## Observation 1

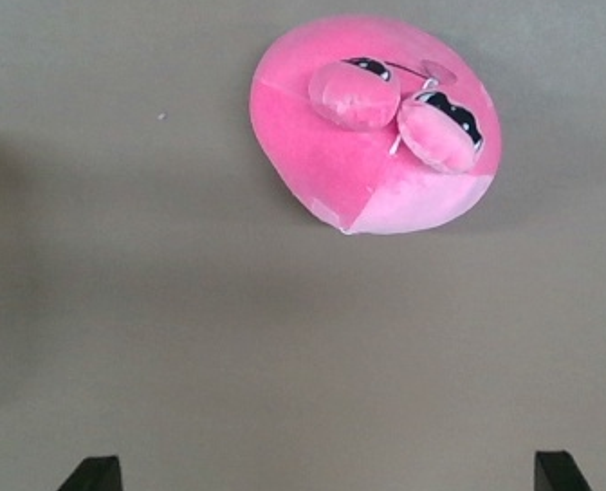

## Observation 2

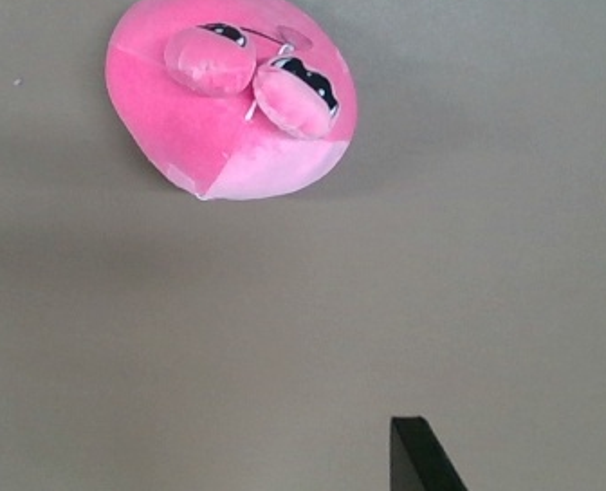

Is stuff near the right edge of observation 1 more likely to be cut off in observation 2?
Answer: No.
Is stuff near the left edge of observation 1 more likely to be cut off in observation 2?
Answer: Yes.
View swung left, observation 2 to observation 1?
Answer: Yes.
